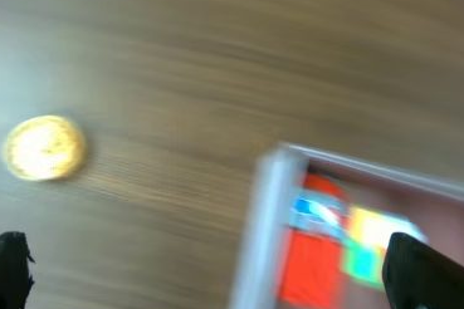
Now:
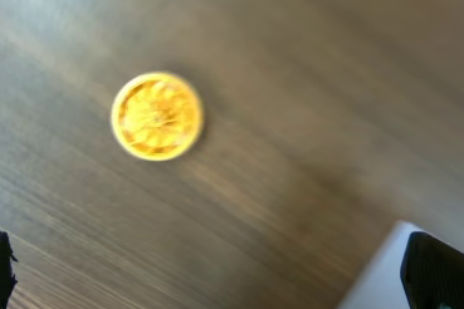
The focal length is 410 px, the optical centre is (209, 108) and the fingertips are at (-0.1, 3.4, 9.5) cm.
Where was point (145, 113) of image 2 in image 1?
[31, 147]
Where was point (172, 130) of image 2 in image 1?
[60, 153]
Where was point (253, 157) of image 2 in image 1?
[140, 158]
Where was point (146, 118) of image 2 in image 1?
[33, 150]
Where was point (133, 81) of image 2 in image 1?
[17, 127]
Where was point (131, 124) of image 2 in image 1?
[20, 158]
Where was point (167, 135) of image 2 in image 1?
[56, 158]
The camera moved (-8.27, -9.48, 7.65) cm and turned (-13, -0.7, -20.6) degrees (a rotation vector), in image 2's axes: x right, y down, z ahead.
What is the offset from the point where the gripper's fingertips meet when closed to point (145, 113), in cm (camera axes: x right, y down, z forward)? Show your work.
In image 1: (31, 147)
Lens distortion: small
With the camera's turn undone = (31, 147) rotated by (13, 0.7, 20.6) degrees = (47, -10)
Shift in y = -10 − 113 = -123 px
Pixels from centre = -10 − 108 = -118 px
Depth = (focal length × move down − pixels from centre × move ahead) ÷ shift = (410 × (-9.48) − (-118) × 7.65) ÷ (-123) = (-3886.8 − (-902.7)) ÷ (-123) = -2984.1 ÷ (-123) = 24.3 cm
Right of the camera = (x − centre x) × depth ÷ focal length = (145 − 209) × 24.3 ÷ 410 = -3.8 cm
Down from the camera = (y − centre y) × depth ÷ focal length = (113 − 108) × 24.3 ÷ 410 = 0.3 cm
Offset = (right, down, depth) − fingertips = (-3.8, 0.3, 24.3) − (-0.1, 3.4, 9.5) = (-3.7, -3.1, 14.8) cm
Would closing now pinch that exact spot? no
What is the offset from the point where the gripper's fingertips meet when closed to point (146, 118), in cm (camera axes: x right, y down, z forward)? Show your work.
In image 1: (33, 150)
Lens distortion: small
With the camera's turn undone = (33, 150) rotated by (13, 0.7, 20.6) degrees = (49, -6)
Shift in y = -6 − 118 = -124 px
Pixels from centre = -6 − 108 = -114 px
Depth = (focal length × move down − pixels from centre × move ahead) ÷ shift = (410 × (-9.48) − (-114) × 7.65) ÷ (-124) = (-3886.8 − (-872.1)) ÷ (-124) = -3014.7 ÷ (-124) = 24.3 cm
Right of the camera = (x − centre x) × depth ÷ focal length = (146 − 209) × 24.3 ÷ 410 = -3.7 cm
Down from the camera = (y − centre y) × depth ÷ focal length = (118 − 108) × 24.3 ÷ 410 = 0.6 cm
Offset = (right, down, depth) − fingertips = (-3.7, 0.6, 24.3) − (-0.1, 3.4, 9.5) = (-3.6, -2.8, 14.8) cm
Would closing now pinch that exact spot? no
